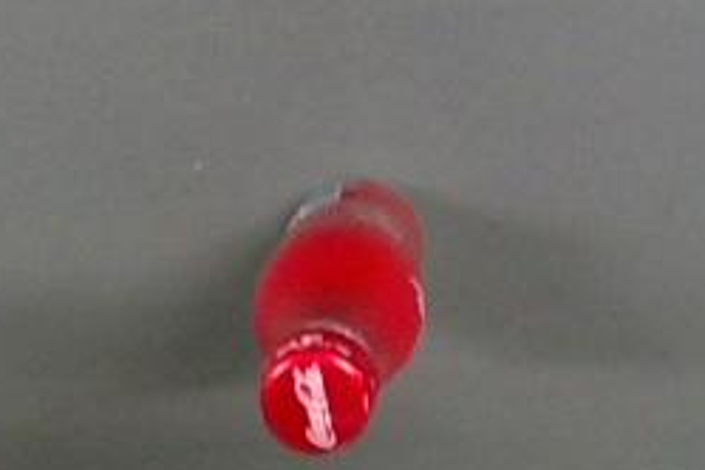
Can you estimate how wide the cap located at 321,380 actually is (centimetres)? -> 3 centimetres
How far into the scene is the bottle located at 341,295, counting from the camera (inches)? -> 11 inches
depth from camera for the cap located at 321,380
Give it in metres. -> 0.25 metres
